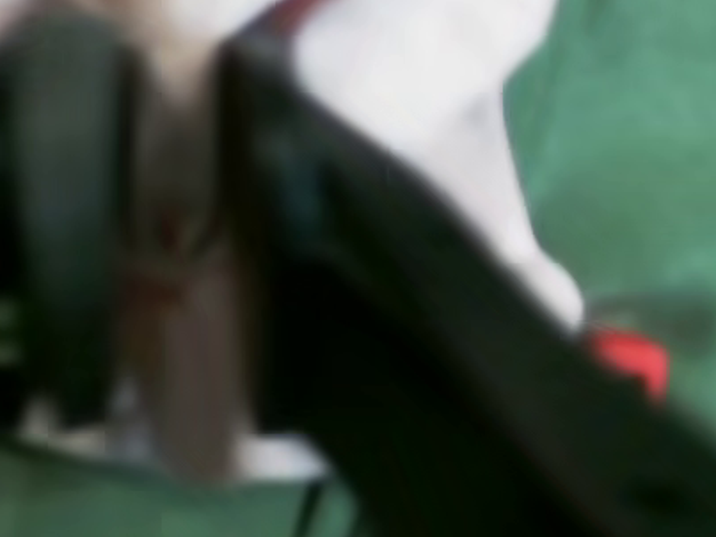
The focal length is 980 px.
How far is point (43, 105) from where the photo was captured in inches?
3.44

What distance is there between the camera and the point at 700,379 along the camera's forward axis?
162 mm

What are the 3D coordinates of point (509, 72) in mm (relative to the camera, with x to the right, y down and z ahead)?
(20, -28, 141)

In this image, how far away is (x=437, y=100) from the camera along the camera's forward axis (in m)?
0.122

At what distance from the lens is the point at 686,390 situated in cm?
16.1

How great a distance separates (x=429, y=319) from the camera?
74 millimetres

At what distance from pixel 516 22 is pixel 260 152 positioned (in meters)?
0.051

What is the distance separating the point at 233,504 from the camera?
0.148m

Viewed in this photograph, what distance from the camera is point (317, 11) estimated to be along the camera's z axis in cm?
11.6

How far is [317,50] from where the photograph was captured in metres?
0.116

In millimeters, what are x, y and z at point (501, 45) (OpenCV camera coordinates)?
(17, -28, 125)

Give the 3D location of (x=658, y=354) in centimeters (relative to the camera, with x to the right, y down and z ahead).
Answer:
(4.3, 1.2, 15.8)

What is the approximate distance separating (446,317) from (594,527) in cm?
1.9

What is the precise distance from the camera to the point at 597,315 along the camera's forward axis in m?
0.154
